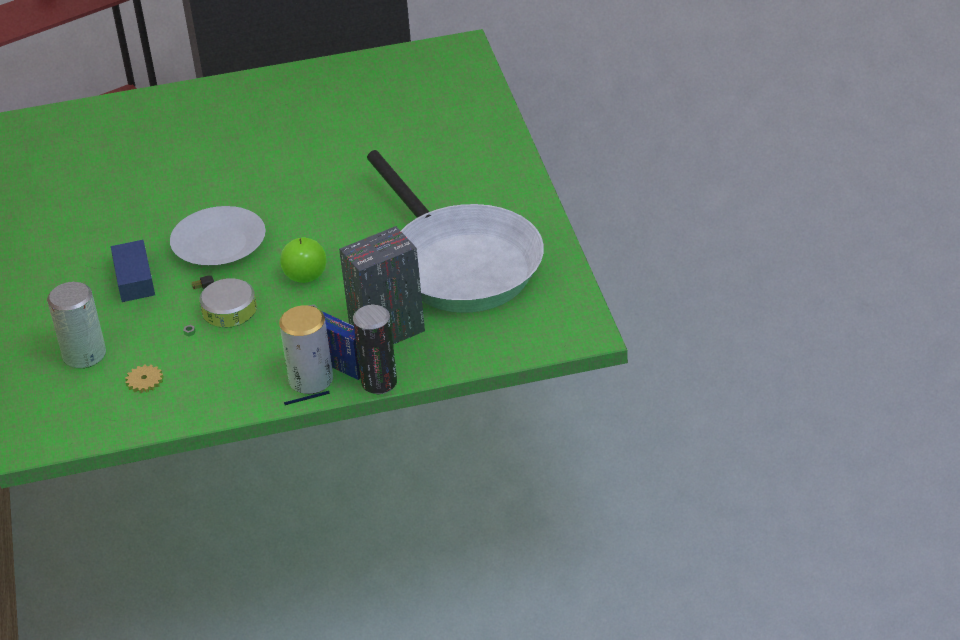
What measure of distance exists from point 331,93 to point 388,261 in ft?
2.357

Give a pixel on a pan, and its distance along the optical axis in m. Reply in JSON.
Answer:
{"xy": [467, 249], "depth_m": 3.002}

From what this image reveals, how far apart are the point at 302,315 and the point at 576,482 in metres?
0.908

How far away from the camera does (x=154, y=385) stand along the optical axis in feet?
9.175

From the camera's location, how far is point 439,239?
9.916 feet

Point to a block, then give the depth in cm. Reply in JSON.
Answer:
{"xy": [132, 270], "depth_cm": 295.7}

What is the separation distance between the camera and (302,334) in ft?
8.823

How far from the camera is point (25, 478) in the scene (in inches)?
106.03

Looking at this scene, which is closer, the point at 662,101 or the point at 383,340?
the point at 383,340

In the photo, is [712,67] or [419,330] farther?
[712,67]

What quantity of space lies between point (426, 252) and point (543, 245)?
0.646 feet

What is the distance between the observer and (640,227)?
401.8cm

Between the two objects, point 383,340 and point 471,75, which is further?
point 471,75

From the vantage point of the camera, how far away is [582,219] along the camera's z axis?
4051 millimetres

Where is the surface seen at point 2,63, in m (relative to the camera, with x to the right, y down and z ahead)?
(-1.181, -0.634, 4.658)

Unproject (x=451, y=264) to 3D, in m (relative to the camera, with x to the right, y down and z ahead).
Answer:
(-0.045, -0.088, 2.975)

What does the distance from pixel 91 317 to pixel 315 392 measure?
35.4cm

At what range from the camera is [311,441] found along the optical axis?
11.729 feet

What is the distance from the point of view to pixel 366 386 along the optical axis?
108.39 inches
